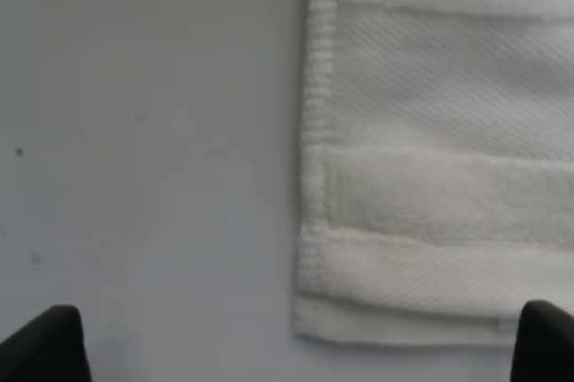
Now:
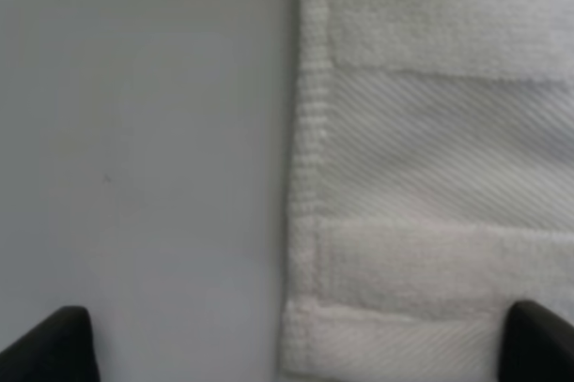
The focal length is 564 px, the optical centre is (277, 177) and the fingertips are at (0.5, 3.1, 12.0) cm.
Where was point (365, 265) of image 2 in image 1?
[369, 188]
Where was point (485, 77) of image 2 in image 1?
[471, 13]
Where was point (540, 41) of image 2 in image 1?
out of view
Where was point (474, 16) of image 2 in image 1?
out of view
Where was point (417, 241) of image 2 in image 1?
[416, 167]
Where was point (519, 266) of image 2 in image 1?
[512, 192]
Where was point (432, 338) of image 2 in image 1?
[435, 261]
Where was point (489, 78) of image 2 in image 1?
[476, 14]
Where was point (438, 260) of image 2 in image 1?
[436, 184]
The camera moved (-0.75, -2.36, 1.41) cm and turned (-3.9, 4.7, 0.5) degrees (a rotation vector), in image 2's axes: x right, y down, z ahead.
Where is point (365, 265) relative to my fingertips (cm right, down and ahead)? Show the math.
In image 1: (369, 188)
Lens distortion: small
With the camera's turn undone = (369, 188) rotated by (3.9, -4.7, -0.5) degrees = (322, 149)
Parallax in y = 149 − 265 = -116 px
Pixels from centre = 149 − 177 = -28 px
Depth = (focal length × move down − pixels from centre × move ahead) ÷ parallax = (564 × (-2.36) − (-28) × 1.41) ÷ (-116) = (-1331.04 − (-39.48)) ÷ (-116) = -1291.56 ÷ (-116) = 11.1 cm
Right of the camera = (x − centre x) × depth ÷ focal length = (365 − 277) × 11.1 ÷ 564 = 1.7 cm
Down from the camera = (y − centre y) × depth ÷ focal length = (265 − 177) × 11.1 ÷ 564 = 1.7 cm
From the fingertips = (right, down, depth) − fingertips = (1.7, 1.7, 11.1) − (0.5, 3.1, 12.0) = (1.2, -1.4, -0.9) cm
Is that point where the fingertips would close? maybe
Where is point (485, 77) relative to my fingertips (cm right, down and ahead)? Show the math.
In image 1: (471, 13)
Lens distortion: small
With the camera's turn undone = (471, 13) rotated by (3.9, -4.7, -0.5) degrees = (423, -26)
Parallax in y = -26 − 77 = -103 px
Pixels from centre = -26 − 177 = -203 px
Depth = (focal length × move down − pixels from centre × move ahead) ÷ parallax = (564 × (-2.36) − (-203) × 1.41) ÷ (-103) = (-1331.04 − (-286.23)) ÷ (-103) = -1044.81 ÷ (-103) = 10.1 cm
Right of the camera = (x − centre x) × depth ÷ focal length = (485 − 277) × 10.1 ÷ 564 = 3.7 cm
Down from the camera = (y − centre y) × depth ÷ focal length = (77 − 177) × 10.1 ÷ 564 = -1.8 cm
From the fingertips = (right, down, depth) − fingertips = (3.7, -1.8, 10.1) − (0.5, 3.1, 12.0) = (3.2, -4.9, -1.9) cm
Is that point where the fingertips would close? no
